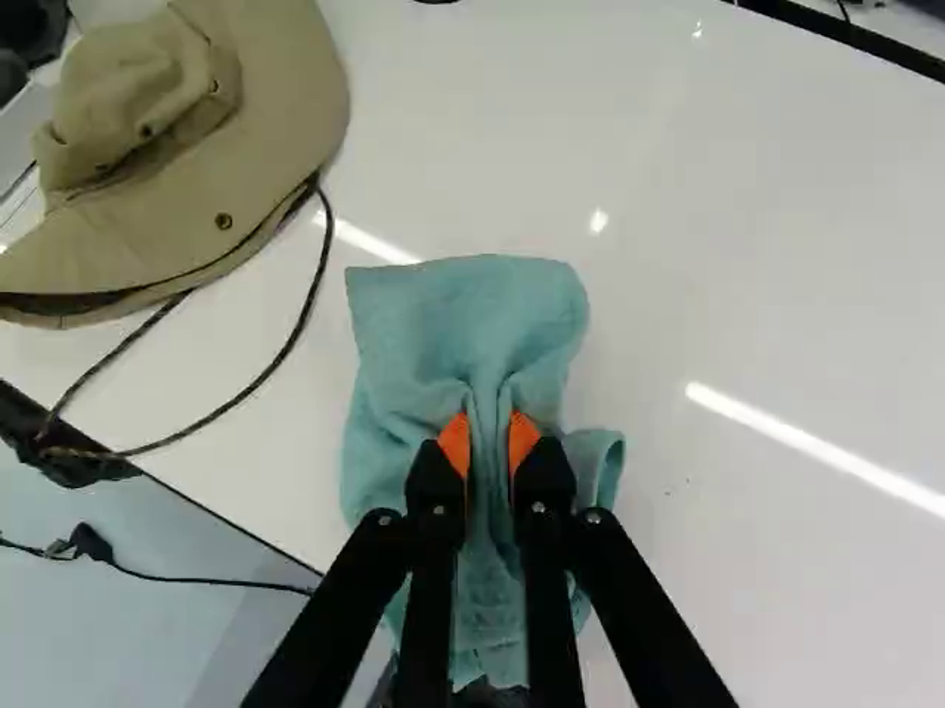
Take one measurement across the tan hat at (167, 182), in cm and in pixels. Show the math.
Actual span ≈ 18.3 cm
Edge pixels: (111, 26), (203, 282)
Span in pixels = √((203 - 111)² + (282 - 26)²) = 272 px
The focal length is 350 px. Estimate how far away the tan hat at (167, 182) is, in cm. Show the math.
Distance = focal length × actual span / span in pixels = 350 × 18.3 / 272 = 23.5 cm
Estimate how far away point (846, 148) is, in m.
0.28
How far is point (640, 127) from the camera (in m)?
0.29
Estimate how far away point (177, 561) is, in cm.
87.5
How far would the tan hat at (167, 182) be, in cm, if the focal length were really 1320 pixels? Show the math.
Distance = focal length × actual span / span in pixels = 1320 × 18.3 / 272 = 88.8 cm
